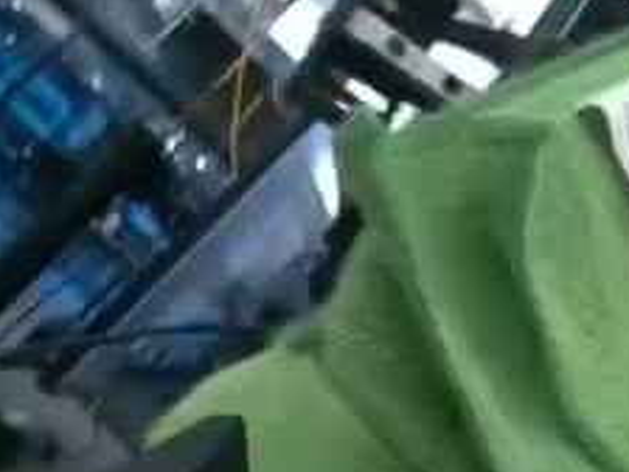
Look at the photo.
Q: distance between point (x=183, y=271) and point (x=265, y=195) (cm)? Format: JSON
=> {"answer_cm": 12.8}
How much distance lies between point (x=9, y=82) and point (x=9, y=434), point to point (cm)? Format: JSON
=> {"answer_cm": 386.9}
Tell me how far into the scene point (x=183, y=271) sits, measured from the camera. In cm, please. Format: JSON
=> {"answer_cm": 106.8}
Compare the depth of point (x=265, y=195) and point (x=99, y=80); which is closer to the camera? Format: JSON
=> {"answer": "point (x=265, y=195)"}
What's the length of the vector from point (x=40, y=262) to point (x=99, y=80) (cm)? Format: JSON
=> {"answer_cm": 372.6}
